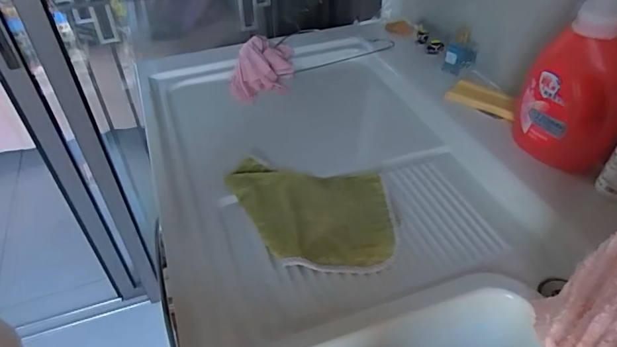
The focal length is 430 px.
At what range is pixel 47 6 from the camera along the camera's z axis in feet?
2.73

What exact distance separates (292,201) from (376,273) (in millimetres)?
154

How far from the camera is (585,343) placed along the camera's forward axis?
38.2 centimetres

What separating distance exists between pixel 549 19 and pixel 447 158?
0.895 feet

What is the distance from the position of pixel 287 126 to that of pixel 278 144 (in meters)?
0.06

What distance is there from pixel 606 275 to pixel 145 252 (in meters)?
1.29

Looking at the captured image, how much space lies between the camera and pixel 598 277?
38.2cm

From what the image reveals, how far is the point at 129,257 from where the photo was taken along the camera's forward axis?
139.2cm

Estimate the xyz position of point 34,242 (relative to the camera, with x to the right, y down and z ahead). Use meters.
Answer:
(-1.128, 0.282, 1.776)

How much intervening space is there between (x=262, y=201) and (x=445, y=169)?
31.6cm

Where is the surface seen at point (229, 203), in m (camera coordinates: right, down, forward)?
(-0.118, 0.045, 0.644)

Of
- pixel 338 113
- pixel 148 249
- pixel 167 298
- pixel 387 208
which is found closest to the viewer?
pixel 387 208

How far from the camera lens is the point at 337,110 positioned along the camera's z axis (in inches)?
40.66

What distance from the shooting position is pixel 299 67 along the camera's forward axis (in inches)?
36.85

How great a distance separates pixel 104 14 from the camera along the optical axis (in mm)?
868

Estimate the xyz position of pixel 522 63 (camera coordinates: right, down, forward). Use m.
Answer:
(0.379, -0.194, 0.766)

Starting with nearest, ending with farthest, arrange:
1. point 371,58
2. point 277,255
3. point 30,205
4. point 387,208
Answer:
point 277,255 → point 387,208 → point 371,58 → point 30,205

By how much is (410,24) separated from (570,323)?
0.73 meters

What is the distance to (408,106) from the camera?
3.246 ft

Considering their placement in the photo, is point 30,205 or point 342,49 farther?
point 30,205

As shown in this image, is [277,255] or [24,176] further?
[24,176]

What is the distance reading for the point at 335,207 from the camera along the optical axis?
2.050 feet

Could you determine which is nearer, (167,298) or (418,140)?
(167,298)
